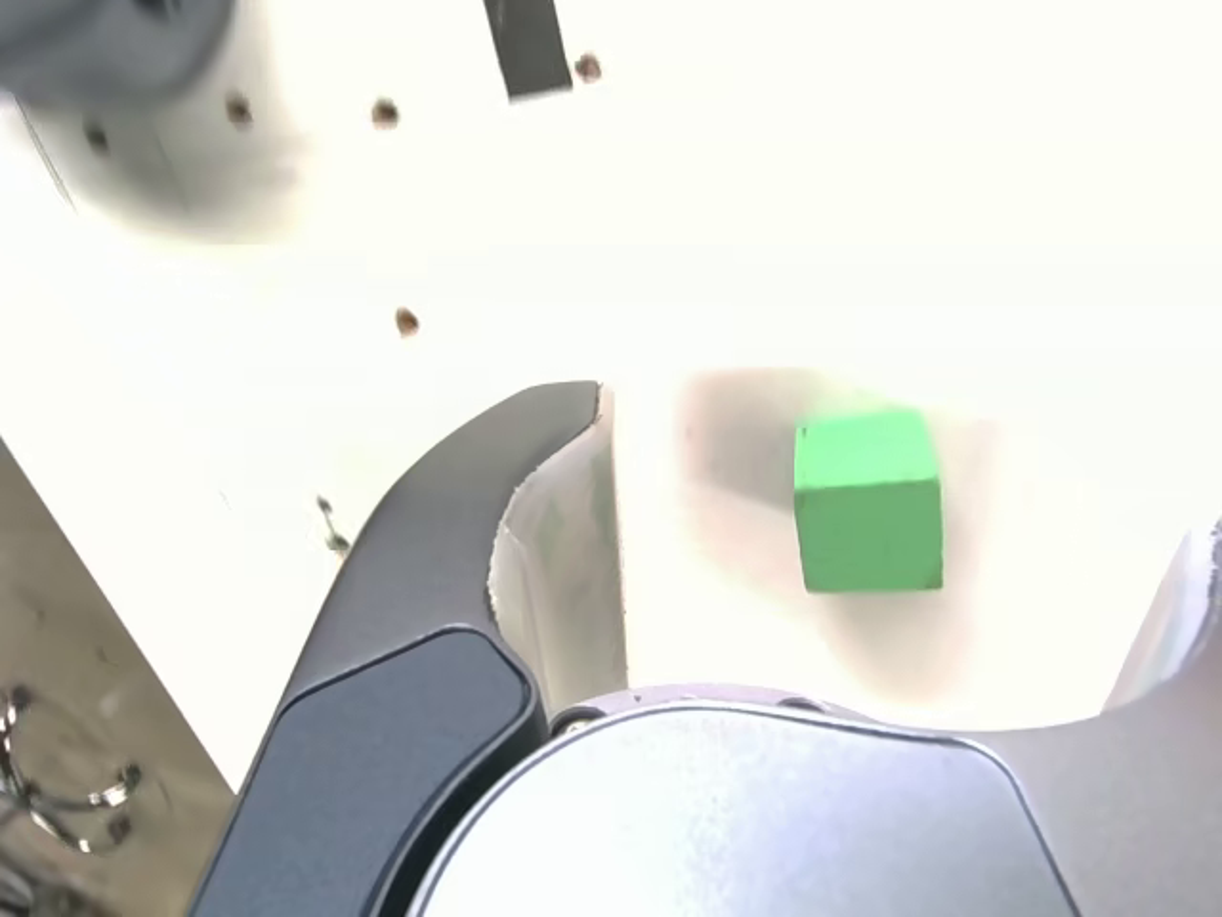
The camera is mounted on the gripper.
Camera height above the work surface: 22 cm
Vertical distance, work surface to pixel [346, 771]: 19 cm
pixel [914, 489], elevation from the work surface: 4 cm
